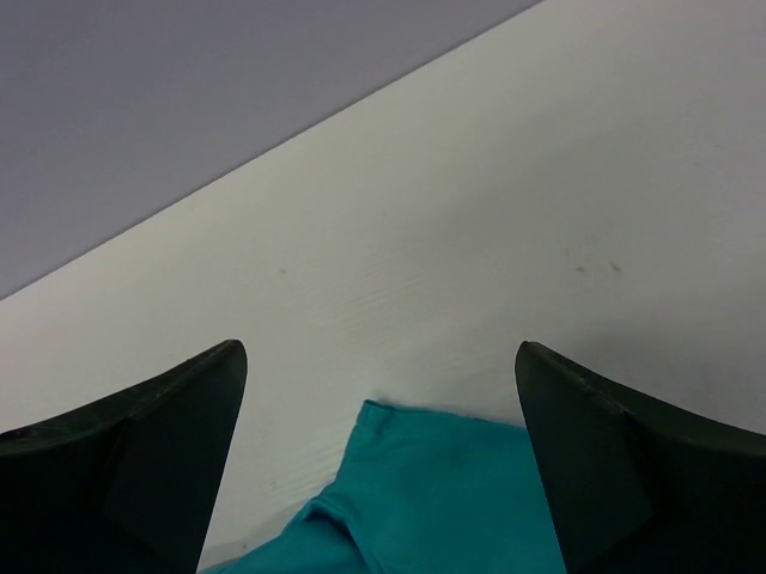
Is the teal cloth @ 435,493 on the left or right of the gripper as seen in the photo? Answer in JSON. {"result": "right"}
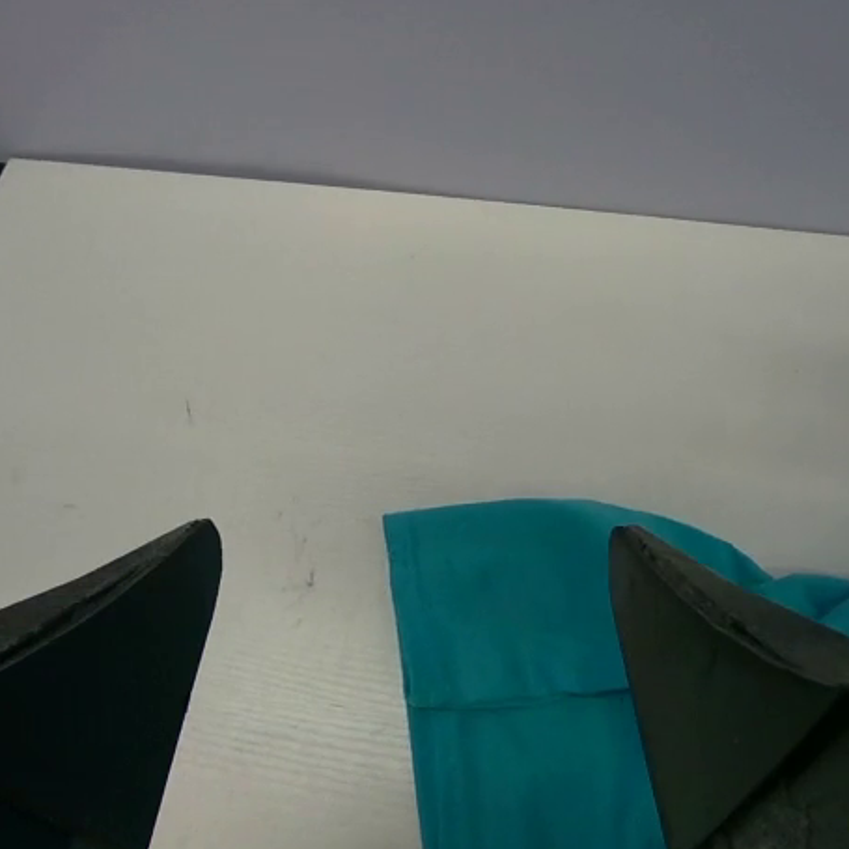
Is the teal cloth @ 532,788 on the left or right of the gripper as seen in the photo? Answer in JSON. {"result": "right"}
